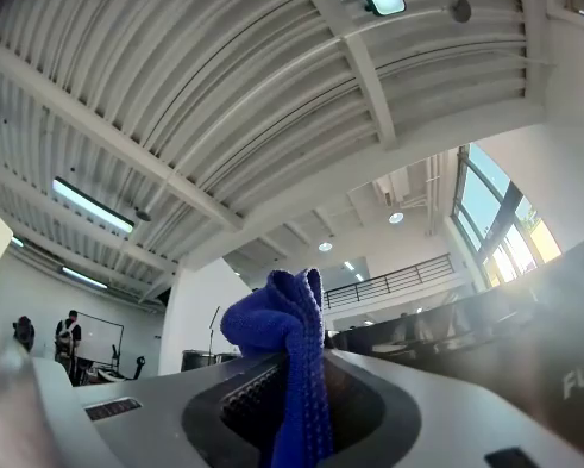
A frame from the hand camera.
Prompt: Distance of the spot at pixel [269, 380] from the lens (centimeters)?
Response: 6.6 centimeters

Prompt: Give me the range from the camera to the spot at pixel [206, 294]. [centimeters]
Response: 320.9 centimeters

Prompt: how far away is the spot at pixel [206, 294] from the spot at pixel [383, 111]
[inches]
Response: 148.3 inches

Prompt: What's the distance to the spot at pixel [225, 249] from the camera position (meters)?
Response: 2.483 meters

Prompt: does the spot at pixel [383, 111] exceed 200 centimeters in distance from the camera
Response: no

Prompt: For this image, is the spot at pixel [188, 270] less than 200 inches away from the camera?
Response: yes

